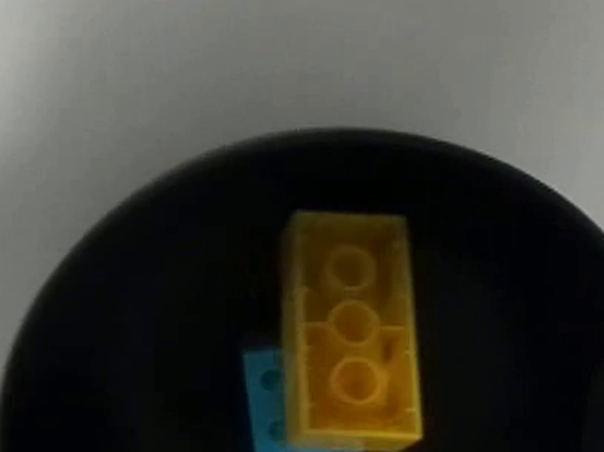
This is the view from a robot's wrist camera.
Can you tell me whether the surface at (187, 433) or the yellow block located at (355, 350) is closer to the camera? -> The yellow block located at (355, 350)
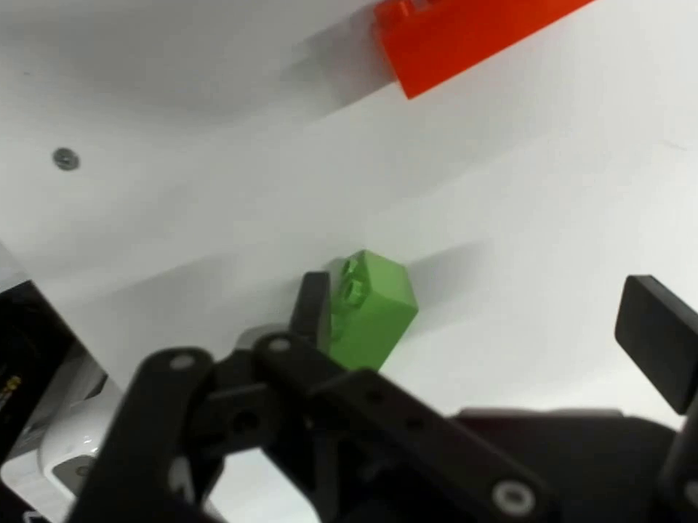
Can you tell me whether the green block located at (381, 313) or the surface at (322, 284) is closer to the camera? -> The surface at (322, 284)
